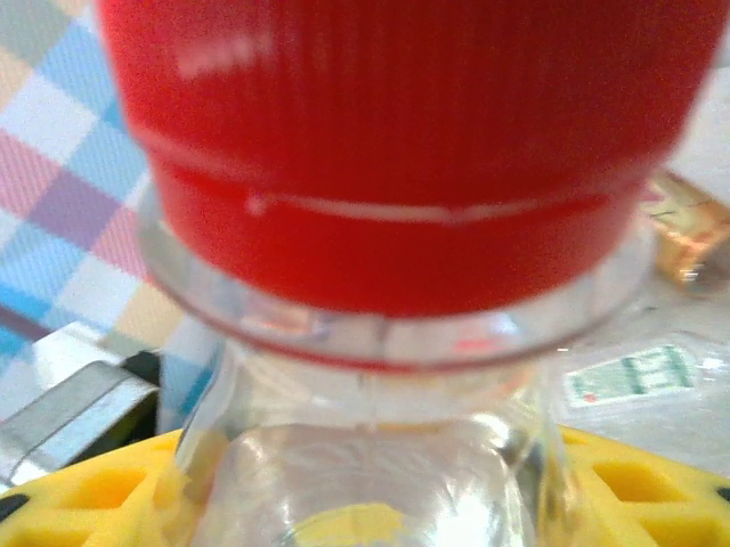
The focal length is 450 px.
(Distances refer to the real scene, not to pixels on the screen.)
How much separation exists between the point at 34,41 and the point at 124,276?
326mm

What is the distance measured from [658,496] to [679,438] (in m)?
0.313

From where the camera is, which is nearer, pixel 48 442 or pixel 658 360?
pixel 48 442

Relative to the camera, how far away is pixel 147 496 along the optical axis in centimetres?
6.2

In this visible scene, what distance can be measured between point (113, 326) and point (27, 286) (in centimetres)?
12.6

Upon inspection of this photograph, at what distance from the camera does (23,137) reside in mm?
575

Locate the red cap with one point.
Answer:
[399, 137]

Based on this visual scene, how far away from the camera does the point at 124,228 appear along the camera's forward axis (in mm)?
670

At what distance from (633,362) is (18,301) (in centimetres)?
71.5

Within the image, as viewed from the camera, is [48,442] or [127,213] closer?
[48,442]

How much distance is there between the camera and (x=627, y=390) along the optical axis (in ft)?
0.969

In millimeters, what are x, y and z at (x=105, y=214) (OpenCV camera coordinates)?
(-372, -88, 652)

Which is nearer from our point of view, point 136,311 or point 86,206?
point 86,206

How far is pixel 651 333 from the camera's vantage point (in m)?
0.335

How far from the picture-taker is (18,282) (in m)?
0.599

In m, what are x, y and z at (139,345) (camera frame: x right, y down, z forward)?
(-0.354, 0.114, 0.717)

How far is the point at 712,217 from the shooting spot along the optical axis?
0.312 m

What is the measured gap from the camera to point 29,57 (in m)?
0.564
